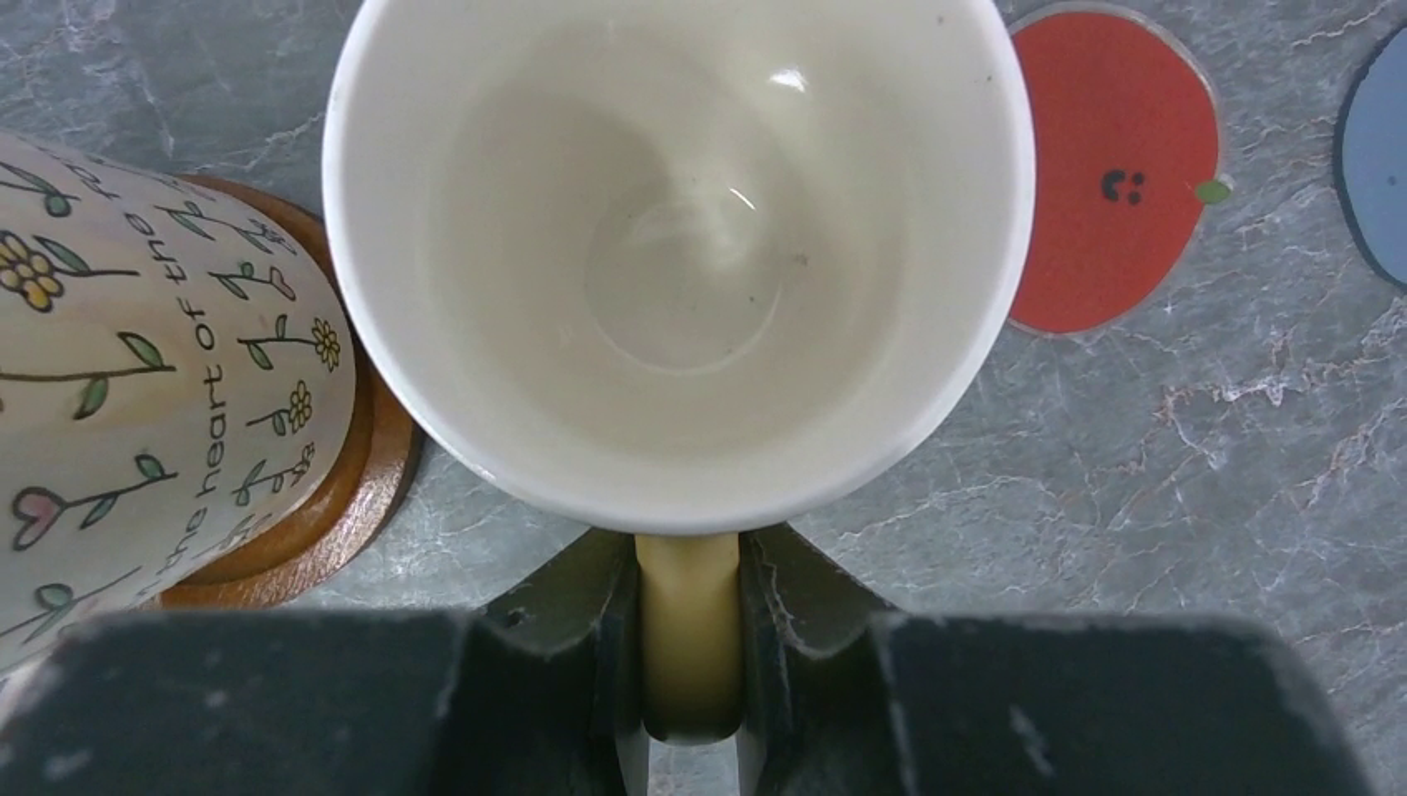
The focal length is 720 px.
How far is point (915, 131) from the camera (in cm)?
9.9
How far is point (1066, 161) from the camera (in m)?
0.194
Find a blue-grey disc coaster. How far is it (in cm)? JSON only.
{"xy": [1369, 145], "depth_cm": 19.8}
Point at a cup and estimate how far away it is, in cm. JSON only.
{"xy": [681, 199], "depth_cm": 13.2}
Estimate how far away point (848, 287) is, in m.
0.115
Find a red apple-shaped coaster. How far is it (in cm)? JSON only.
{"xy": [1120, 95], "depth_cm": 19.3}
